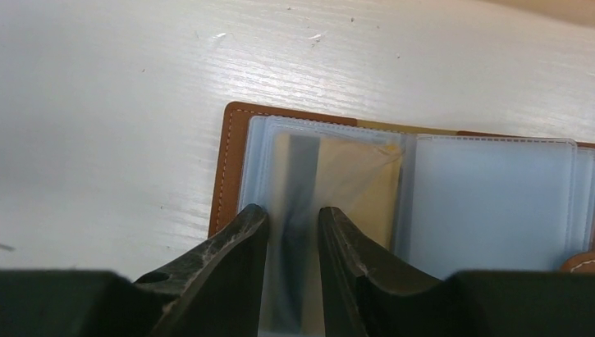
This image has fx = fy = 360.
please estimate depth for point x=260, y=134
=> Roughly 15.8 centimetres from the viewpoint.
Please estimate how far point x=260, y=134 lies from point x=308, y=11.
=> The distance is about 5.9 centimetres.
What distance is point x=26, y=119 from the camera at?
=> I'd estimate 16.7 centimetres.
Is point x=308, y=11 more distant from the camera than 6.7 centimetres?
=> Yes
